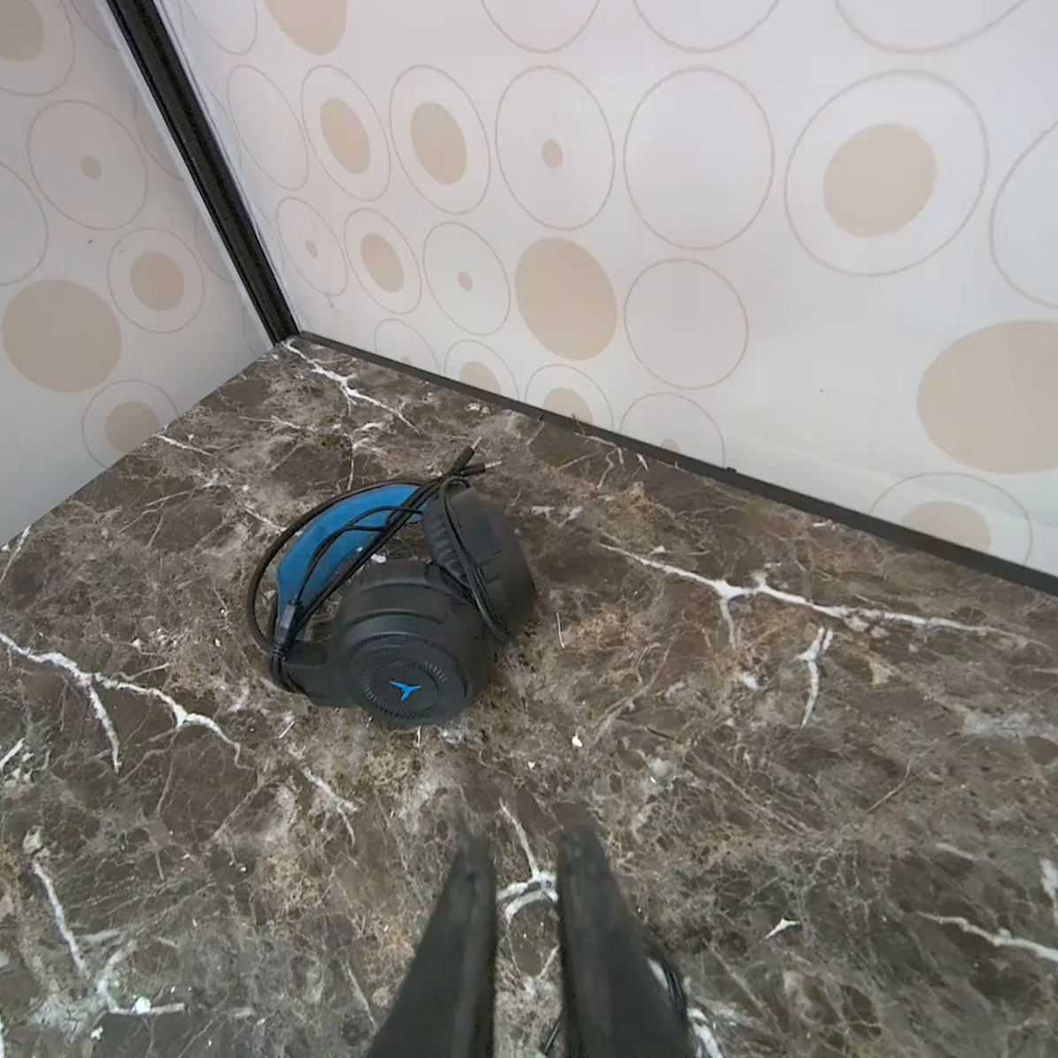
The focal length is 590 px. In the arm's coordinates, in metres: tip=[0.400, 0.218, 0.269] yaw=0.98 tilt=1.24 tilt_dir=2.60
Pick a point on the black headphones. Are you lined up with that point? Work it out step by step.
Black headphones: at (427, 614)
Spot straight below the gripper: (595, 1041)
Gap right in the picture ≈ -0.075 m
Gap up in the picture ≈ 0.165 m
Picture right, in the arm's axes = (cos(yaw), sin(yaw)) = (cos(0.98), sin(0.98)) = (0.557, 0.830)
Picture up, in the arm's axes = (-sin(yaw), cos(yaw)) = (-0.830, 0.557)
Move = gap right · picture right + gap up · picture up = -0.075 · (0.557, 0.830) + 0.165 · (-0.830, 0.557) = (-0.179, 0.030) m
Target = tip + move = (0.400, 0.218) + (-0.179, 0.030) = (0.221, 0.248) m
Distance to move = √((-0.179)² + 0.030²) = 0.181 m
Lined up (within 0.02 m)? 0.181 ≥ 0.02, so no
